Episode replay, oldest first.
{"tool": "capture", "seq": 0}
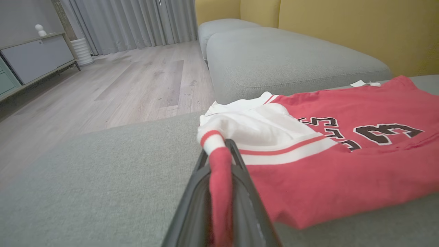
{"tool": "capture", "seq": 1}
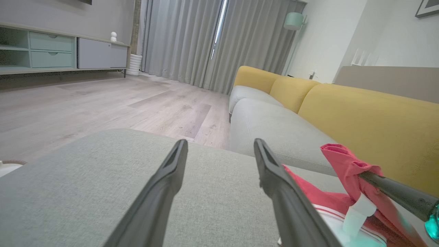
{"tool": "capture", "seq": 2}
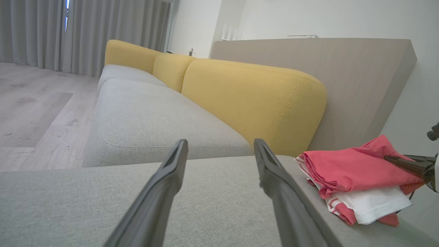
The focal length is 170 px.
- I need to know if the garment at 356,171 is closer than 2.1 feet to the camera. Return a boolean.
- true
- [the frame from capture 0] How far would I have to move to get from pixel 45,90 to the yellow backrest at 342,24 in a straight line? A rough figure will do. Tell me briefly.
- approx 9 feet
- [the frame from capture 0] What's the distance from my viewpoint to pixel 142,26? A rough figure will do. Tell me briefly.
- Depth: 10 feet.
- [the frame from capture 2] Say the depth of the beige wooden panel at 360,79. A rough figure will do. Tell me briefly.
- Roughly 2 feet from the viewpoint.
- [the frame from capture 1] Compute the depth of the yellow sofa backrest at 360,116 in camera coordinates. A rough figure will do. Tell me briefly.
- Approximately 3 feet.
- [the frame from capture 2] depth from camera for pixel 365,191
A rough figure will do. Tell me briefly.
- Depth: 1 foot.
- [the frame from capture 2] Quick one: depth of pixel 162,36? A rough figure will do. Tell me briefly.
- Approximately 10 feet.
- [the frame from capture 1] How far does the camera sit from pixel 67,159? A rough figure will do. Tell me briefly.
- About 1 foot.
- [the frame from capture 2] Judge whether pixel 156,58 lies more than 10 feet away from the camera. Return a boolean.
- false
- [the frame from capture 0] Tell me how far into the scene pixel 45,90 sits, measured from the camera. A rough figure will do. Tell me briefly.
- That's 6 feet.
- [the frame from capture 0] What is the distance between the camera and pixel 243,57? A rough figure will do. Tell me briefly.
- Maybe 2 feet.
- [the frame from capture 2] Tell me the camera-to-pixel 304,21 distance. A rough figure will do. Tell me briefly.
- Maybe 4 feet.
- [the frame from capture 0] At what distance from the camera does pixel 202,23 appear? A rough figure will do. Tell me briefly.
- Looks like 8 feet.
